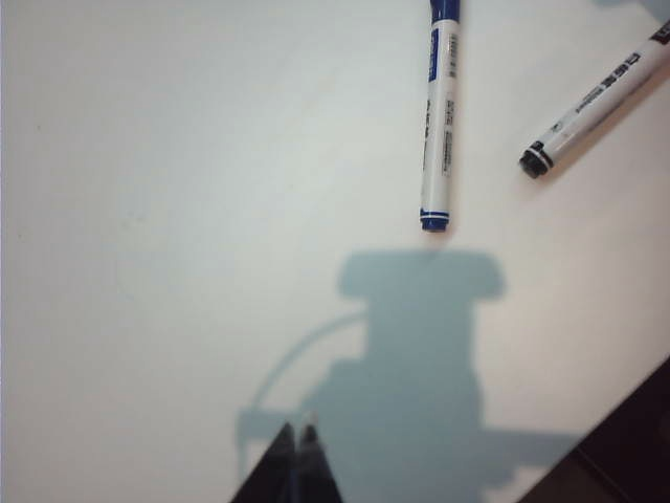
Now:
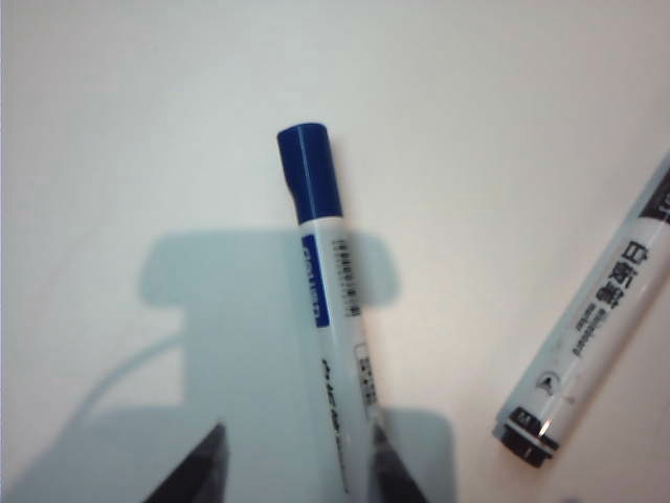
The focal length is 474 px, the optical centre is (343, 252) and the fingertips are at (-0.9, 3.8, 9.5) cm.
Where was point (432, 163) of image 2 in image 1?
out of view
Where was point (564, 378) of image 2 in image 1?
[565, 124]
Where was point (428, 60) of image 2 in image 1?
out of view
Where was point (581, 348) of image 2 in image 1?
[581, 109]
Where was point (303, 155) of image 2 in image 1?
out of view
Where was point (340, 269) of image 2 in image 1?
[449, 50]
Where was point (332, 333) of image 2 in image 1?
[436, 84]
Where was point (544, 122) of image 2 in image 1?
out of view
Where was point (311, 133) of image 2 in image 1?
out of view
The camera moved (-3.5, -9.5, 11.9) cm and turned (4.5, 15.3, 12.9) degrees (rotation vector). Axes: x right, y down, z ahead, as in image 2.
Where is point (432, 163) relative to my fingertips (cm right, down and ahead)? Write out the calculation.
Same point in image 1: out of view, so can't triangulate
Depth ≈ 16.0 cm
Right of the camera = (x - centre x) × depth / focal length = (432 - 343) × 16.0 / 474 = 3.0 cm
Down from the camera = (y - centre y) × depth / focal length = (163 - 252) × 16.0 / 474 = -3.0 cm
From the fingertips = (right, down, depth) - fingertips = (3.0, -3.0, 16.0) - (-0.9, 3.8, 9.5) = (3.9, -6.8, 6.5) cm
Would closing now pinch that exact spot? no
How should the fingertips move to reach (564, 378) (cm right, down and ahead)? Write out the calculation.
Same point in image 1: (565, 124)
Lens distortion: small
With the camera's turn undone = (565, 124) rotated by (-4.5, -15.3, -12.9) degrees = (397, 143)
Shift in y = 143 - 378 = -235 px
Pixels from centre = 143 - 252 = -109 px
Depth = (focal length × move down - pixels from centre × move ahead) / shift = (474 × (-9.5) - (-109) × 11.9) / (-235) = (-4503 - (-1297.1)) / (-235) = -3205.9 / (-235) = 13.6 cm
Right of the camera = (x - centre x) × depth / focal length = (564 - 343) × 13.6 / 474 = 6.3 cm
Down from the camera = (y - centre y) × depth / focal length = (378 - 252) × 13.6 / 474 = 3.6 cm
From the fingertips = (right, down, depth) - fingertips = (6.3, 3.6, 13.6) - (-0.9, 3.8, 9.5) = (7.2, -0.2, 4.1) cm
Would closing now pinch that exact spot? no
